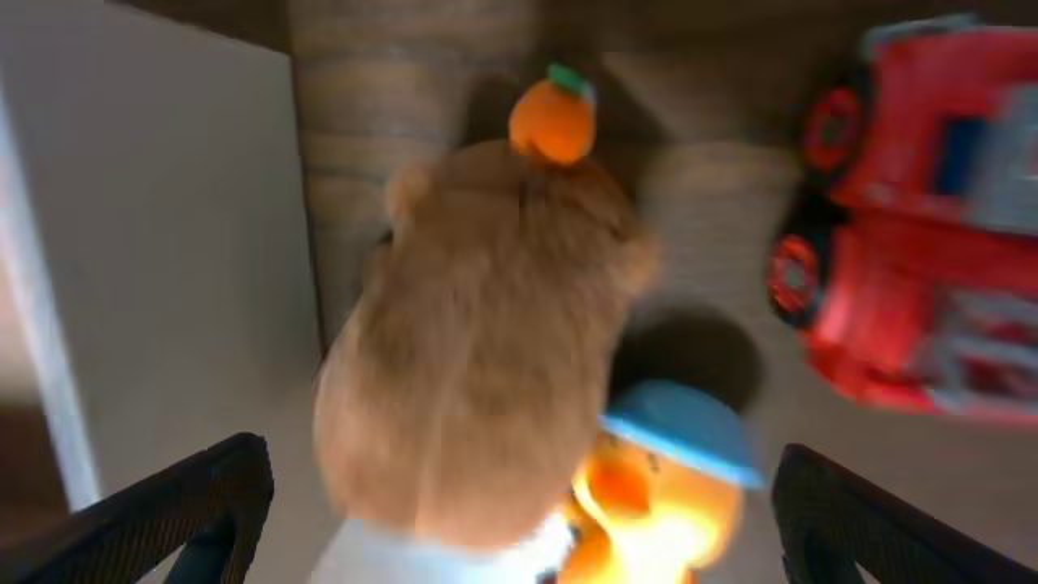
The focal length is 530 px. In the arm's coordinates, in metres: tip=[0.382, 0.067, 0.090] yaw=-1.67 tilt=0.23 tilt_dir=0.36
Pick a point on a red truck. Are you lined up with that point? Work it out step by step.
Red truck: pixel (925, 278)
Where the gripper would land: (524, 425)
Error right in the picture ≈ 0.090 m
Error up in the picture ≈ 0.031 m
Picture right, in the arm's axes = (cos(yaw), sin(yaw)) = (cos(-1.67), sin(-1.67)) = (-0.099, -0.995)
Picture up, in the arm's axes = (-sin(yaw), cos(yaw)) = (0.995, -0.099)
Move = error right · picture right + error up · picture up = 0.090 · (-0.099, -0.995) + 0.031 · (0.995, -0.099) = (0.022, -0.093) m
Target = tip + move = (0.382, 0.067) + (0.022, -0.093) = (0.404, -0.026) m
Length of the move = √(0.022² + (-0.093)²) = 0.096 m
Lined up (within 0.02 m)? 0.096 ≥ 0.02, so no
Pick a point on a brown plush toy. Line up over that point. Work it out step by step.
Brown plush toy: pixel (485, 339)
Where the gripper would land: (524, 425)
Error right in the picture ≈ -0.009 m
Error up in the picture ≈ 0.018 m
Picture right, in the arm's axes = (cos(yaw), sin(yaw)) = (cos(-1.67), sin(-1.67)) = (-0.099, -0.995)
Picture up, in the arm's axes = (-sin(yaw), cos(yaw)) = (0.995, -0.099)
Move = error right · picture right + error up · picture up = -0.009 · (-0.099, -0.995) + 0.018 · (0.995, -0.099) = (0.019, 0.007) m
Target = tip + move = (0.382, 0.067) + (0.019, 0.007) = (0.401, 0.074) m
Length of the move = √(0.019² + 0.007²) = 0.02025 m
Lined up before the move (within 0.02 m)? 0.02025 ≥ 0.02, so no
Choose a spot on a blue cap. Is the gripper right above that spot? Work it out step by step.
Blue cap: pixel (683, 425)
Where the gripper would land: (524, 425)
Error right in the picture ≈ 0.043 m
Error up in the picture ≈ -0.018 m
Picture right, in the arm's axes = (cos(yaw), sin(yaw)) = (cos(-1.67), sin(-1.67)) = (-0.099, -0.995)
Picture up, in the arm's axes = (-sin(yaw), cos(yaw)) = (0.995, -0.099)
Move = error right · picture right + error up · picture up = 0.043 · (-0.099, -0.995) + (-0.018) · (0.995, -0.099) = (-0.022, -0.041) m
Target = tip + move = (0.382, 0.067) + (-0.022, -0.041) = (0.360, 0.026) m
Length of the move = √((-0.022)² + (-0.041)²) = 0.047 m
Lined up (within 0.02 m)? 0.047 ≥ 0.02, so no
